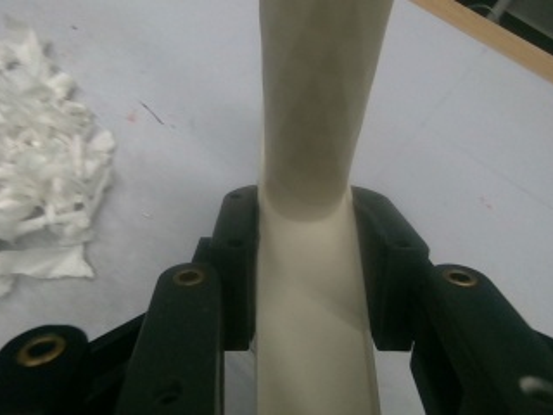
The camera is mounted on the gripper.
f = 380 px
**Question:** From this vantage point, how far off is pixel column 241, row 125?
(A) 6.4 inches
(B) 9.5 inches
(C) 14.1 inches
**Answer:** (B) 9.5 inches

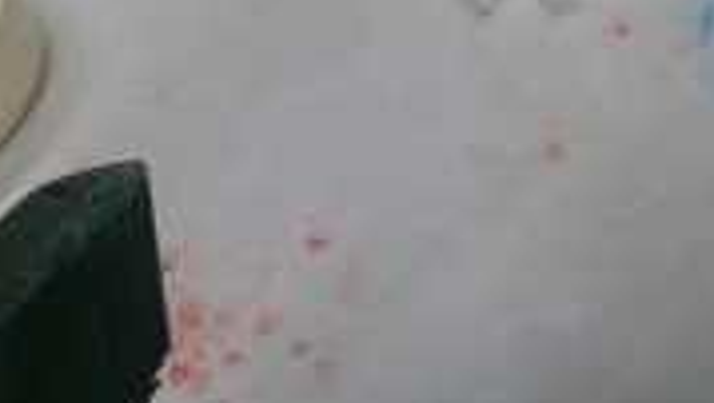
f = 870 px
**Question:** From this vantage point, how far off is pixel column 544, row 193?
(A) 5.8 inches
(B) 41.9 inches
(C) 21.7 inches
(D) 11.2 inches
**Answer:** (A) 5.8 inches

